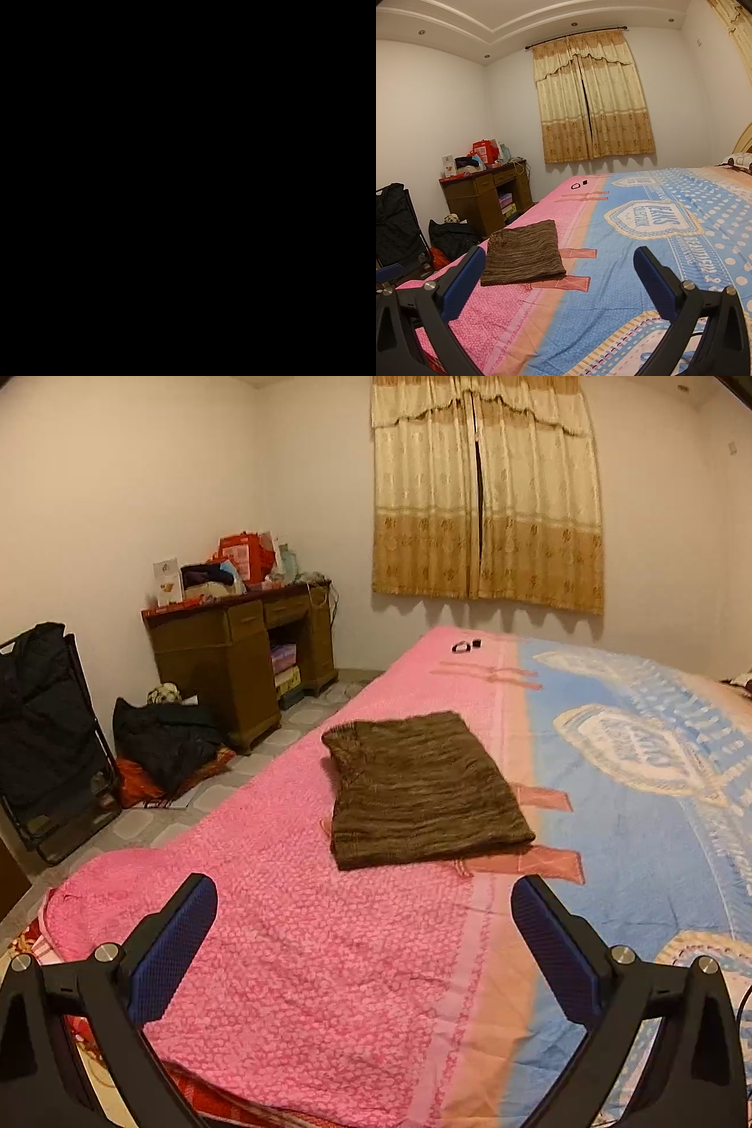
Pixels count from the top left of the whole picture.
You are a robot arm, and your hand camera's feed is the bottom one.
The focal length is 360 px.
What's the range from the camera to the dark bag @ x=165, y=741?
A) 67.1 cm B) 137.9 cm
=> B
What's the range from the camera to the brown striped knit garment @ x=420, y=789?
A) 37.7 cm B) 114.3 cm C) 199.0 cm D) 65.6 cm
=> A
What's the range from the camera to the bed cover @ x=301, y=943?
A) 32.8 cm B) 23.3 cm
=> B
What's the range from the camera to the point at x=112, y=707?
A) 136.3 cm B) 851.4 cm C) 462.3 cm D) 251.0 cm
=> A
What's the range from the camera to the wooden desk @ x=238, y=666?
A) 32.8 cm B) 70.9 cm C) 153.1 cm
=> C
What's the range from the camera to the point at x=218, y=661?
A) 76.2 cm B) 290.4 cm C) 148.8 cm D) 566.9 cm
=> C
